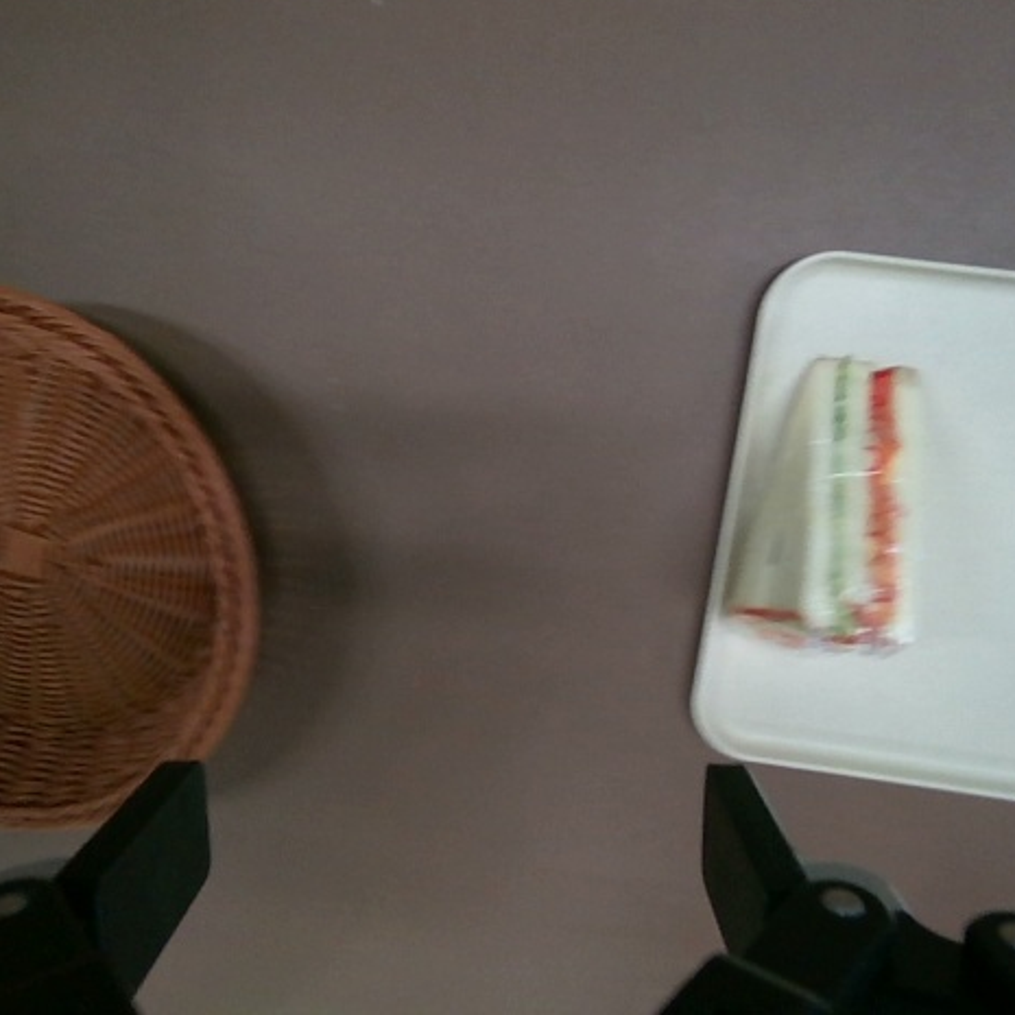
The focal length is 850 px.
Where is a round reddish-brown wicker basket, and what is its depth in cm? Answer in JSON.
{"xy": [42, 579], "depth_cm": 47.7}
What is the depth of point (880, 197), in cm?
40.1
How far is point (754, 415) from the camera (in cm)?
42.7
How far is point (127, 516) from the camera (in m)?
0.463
